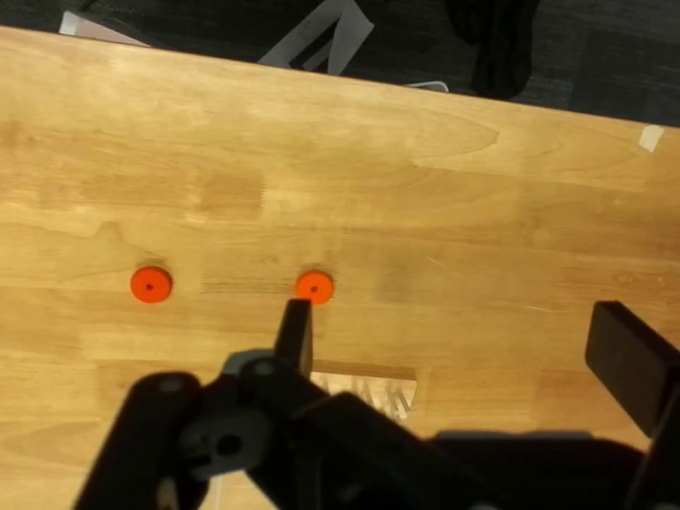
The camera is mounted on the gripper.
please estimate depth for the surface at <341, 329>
56.6 cm
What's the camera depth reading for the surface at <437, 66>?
136.7 cm
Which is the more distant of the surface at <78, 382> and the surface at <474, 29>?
The surface at <474, 29>
